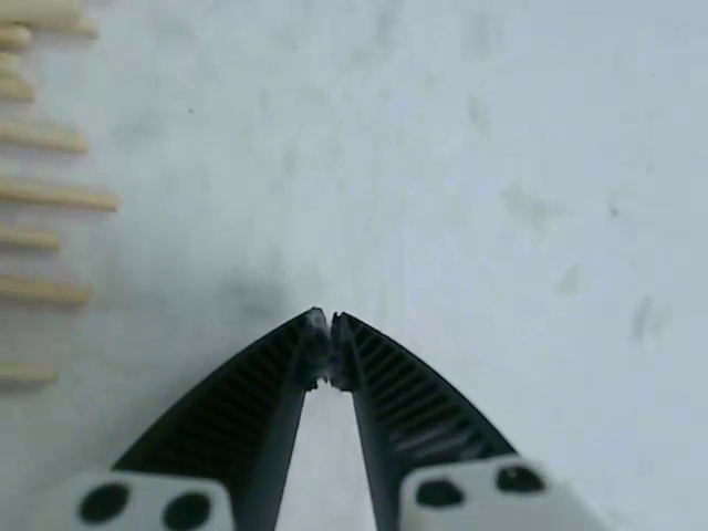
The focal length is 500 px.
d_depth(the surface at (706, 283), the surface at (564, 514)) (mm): 109
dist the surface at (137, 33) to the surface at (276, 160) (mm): 47
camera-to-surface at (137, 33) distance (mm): 130
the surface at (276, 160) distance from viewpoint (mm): 139
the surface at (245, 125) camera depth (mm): 137
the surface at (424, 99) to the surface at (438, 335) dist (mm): 72
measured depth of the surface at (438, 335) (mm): 152
